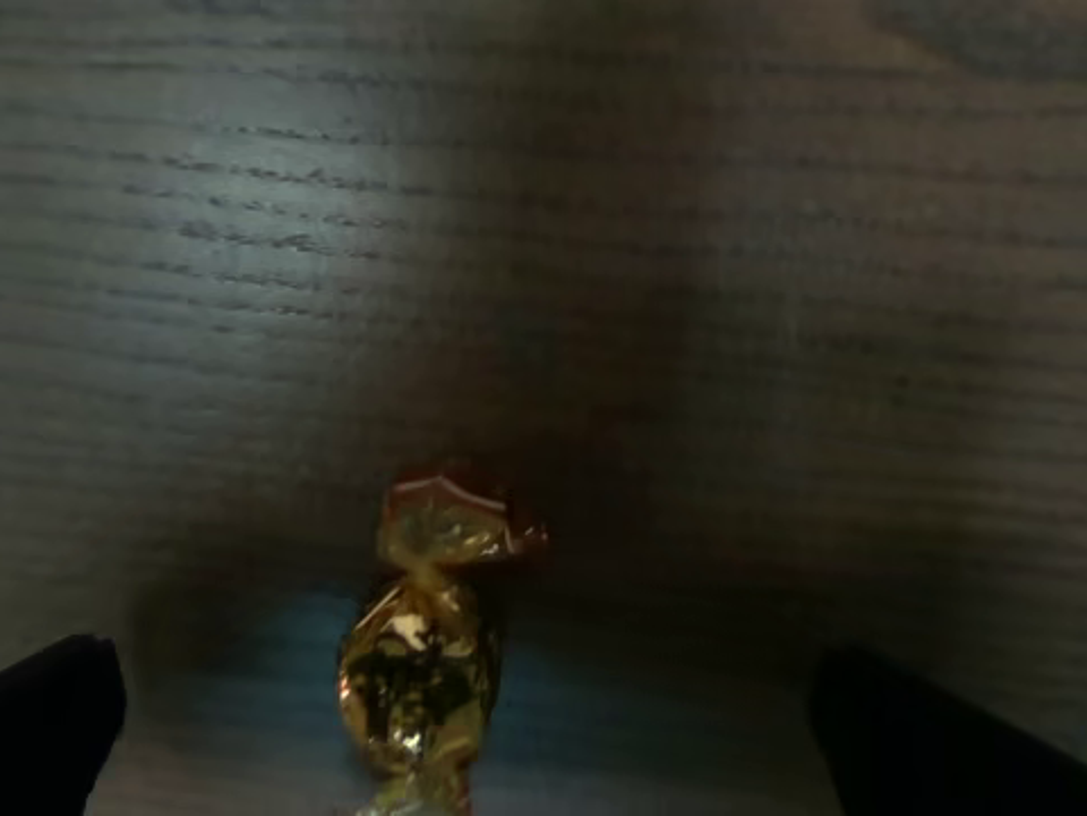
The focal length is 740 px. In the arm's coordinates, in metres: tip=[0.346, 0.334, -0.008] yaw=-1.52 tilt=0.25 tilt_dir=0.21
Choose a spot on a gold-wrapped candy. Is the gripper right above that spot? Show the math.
Gold-wrapped candy: pixel (429, 640)
Where the gripper would land: (475, 643)
Offset right in the image: about -0.006 m
Offset up in the image: about 0.006 m
Image right, in the arm's axes = (cos(yaw), sin(yaw)) = (cos(-1.52), sin(-1.52)) = (0.051, -0.999)
Image up, in the arm's axes = (-sin(yaw), cos(yaw)) = (0.999, 0.051)
Move = offset right * image right + offset up * image up = -0.006 * (0.051, -0.999) + 0.006 * (0.999, 0.051) = (0.006, 0.006) m
New position = tip + move = (0.346, 0.334) + (0.006, 0.006) = (0.352, 0.340) m
Distance to move = sqrt(0.006^2 + 0.006^2) = 0.008 m
Lined up (within 0.02 m)? 0.008 < 0.02, so yes
